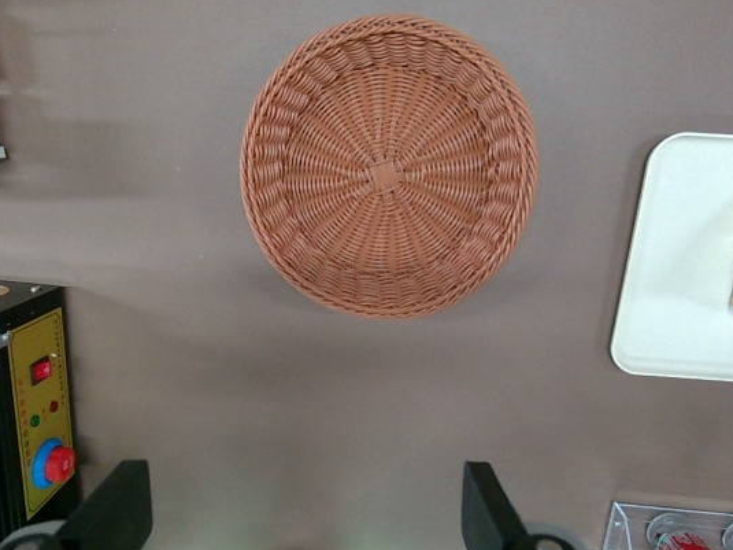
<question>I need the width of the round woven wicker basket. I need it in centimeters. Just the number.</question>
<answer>28.9</answer>
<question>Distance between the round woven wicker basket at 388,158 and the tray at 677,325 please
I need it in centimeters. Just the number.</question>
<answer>37.4</answer>
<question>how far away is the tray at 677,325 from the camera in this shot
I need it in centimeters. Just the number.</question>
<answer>59.3</answer>
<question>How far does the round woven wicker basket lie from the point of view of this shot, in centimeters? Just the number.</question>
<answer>56.1</answer>
